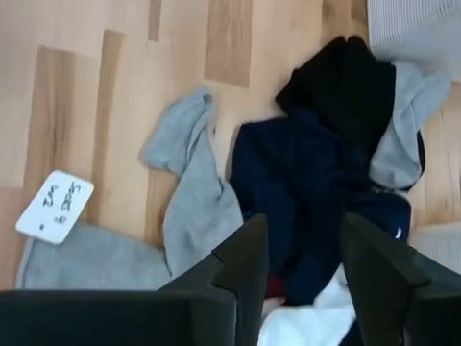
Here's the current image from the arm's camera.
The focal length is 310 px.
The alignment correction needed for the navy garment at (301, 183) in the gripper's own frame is 16 millimeters to the right and 52 millimeters down.
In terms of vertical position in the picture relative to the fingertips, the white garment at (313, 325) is further down.
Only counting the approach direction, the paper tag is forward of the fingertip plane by 105 millimeters.
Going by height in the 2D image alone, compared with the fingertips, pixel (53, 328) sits lower.
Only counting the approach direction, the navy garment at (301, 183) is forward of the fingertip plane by 169 millimeters.
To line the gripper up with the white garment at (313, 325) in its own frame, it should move 22 millimeters to the right and 145 millimeters down.
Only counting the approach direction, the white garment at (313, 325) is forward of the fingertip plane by 94 millimeters.
